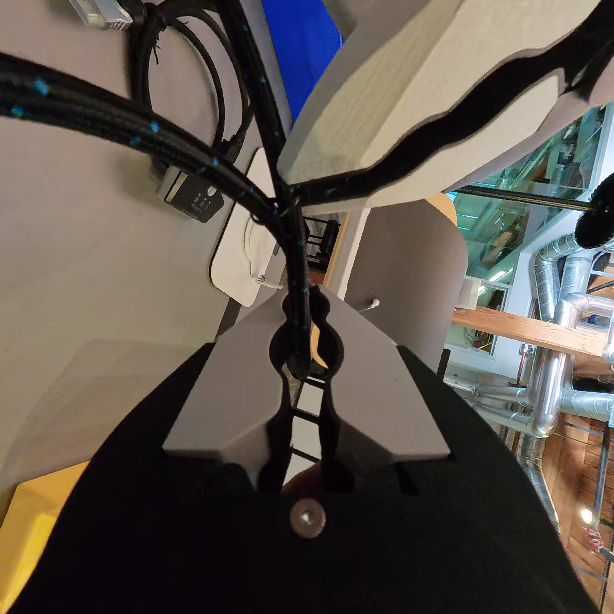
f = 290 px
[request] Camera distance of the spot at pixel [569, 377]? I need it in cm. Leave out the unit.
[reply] 265.3
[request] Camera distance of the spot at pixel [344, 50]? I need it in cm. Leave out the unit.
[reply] 6.5
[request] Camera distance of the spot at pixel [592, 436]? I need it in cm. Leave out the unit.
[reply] 309.1
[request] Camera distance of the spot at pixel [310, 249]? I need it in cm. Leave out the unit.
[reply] 326.9
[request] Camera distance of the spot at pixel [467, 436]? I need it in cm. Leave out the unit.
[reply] 6.7
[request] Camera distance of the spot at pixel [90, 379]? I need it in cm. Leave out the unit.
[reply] 27.1
